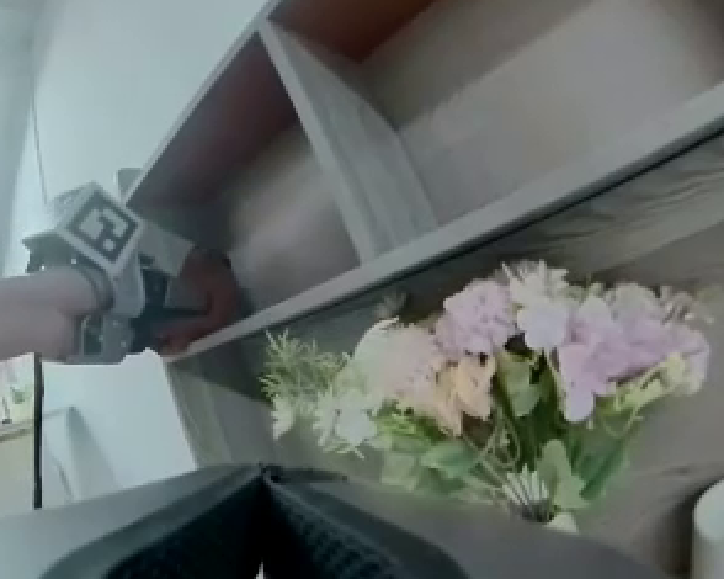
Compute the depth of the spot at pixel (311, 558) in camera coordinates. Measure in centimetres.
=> 8.2 centimetres
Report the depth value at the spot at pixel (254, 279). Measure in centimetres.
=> 47.5 centimetres
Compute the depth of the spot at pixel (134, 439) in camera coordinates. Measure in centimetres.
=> 86.9 centimetres
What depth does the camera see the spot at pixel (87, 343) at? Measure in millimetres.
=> 259 millimetres
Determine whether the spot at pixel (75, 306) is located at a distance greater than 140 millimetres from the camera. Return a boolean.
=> True
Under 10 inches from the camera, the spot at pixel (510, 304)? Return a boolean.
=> True
